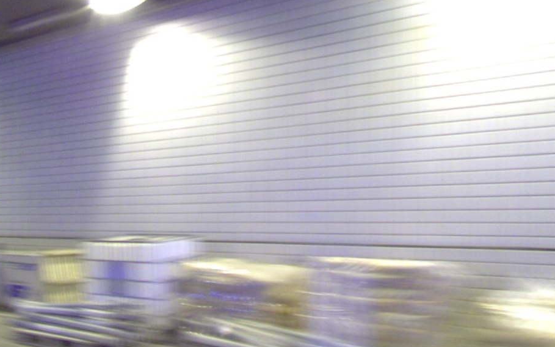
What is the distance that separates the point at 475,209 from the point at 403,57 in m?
1.72

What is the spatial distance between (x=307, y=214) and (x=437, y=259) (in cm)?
152

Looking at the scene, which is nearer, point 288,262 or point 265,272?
point 265,272

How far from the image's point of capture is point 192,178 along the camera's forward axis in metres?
8.07

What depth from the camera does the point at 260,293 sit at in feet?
20.8

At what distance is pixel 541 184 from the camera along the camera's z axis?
6250 mm

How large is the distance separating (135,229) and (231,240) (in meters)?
1.64

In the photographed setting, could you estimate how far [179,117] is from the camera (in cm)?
826

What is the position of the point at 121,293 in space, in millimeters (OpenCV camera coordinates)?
(-1830, 1374, 6955)

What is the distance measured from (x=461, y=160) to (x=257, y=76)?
2.58 metres

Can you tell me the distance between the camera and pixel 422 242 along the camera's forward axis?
22.0 feet

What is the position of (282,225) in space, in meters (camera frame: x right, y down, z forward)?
(0.04, 0.61, 7.43)

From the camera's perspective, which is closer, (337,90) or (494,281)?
(494,281)

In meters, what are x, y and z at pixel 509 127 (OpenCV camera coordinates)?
(2.16, -0.41, 6.41)

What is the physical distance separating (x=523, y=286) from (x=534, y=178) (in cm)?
99

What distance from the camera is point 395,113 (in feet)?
22.6

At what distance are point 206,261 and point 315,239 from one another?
130 cm

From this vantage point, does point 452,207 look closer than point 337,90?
Yes

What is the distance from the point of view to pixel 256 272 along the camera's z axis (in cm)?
651

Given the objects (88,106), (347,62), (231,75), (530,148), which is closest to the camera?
(530,148)

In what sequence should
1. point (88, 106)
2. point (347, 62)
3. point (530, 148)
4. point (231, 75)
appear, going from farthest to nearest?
point (88, 106)
point (231, 75)
point (347, 62)
point (530, 148)

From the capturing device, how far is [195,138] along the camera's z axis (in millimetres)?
8108

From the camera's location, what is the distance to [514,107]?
6399 millimetres
